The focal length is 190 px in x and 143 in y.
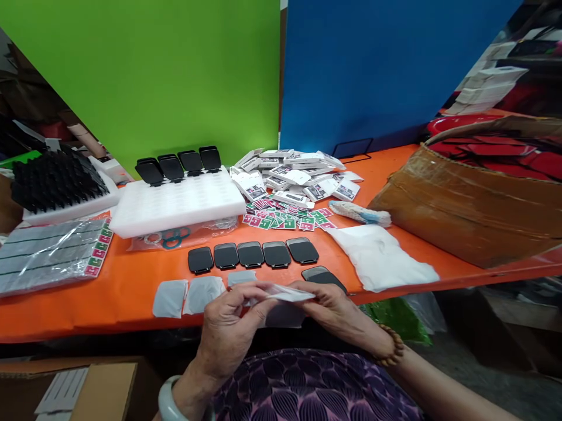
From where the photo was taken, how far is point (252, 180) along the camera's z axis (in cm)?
56.7

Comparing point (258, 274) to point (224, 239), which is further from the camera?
point (224, 239)

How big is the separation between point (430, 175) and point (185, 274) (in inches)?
21.90

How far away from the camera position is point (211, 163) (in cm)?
57.7

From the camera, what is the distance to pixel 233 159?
657 mm

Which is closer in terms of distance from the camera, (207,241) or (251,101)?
(207,241)

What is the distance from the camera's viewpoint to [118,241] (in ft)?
1.471

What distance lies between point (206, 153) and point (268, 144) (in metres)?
0.227

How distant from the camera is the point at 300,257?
1.465 ft

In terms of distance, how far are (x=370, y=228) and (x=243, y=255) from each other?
0.323 metres

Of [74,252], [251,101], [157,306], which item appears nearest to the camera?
[157,306]

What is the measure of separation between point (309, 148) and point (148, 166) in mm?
562

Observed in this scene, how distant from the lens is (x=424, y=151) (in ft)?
1.334

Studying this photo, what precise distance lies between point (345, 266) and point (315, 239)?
99 mm

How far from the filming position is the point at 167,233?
48.2 centimetres

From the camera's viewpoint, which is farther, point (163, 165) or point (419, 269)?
point (163, 165)

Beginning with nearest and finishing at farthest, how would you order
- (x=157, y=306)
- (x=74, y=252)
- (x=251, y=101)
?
(x=157, y=306) < (x=74, y=252) < (x=251, y=101)

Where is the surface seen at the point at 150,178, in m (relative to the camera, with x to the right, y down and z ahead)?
(-0.401, -0.132, 0.502)

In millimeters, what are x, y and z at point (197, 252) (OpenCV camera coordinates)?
(-213, 143, 438)

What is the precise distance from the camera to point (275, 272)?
16.49 inches

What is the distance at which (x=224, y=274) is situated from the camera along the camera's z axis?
0.399 metres

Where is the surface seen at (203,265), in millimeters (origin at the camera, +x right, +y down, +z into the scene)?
(-184, 175, 412)

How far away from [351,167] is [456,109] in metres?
0.695
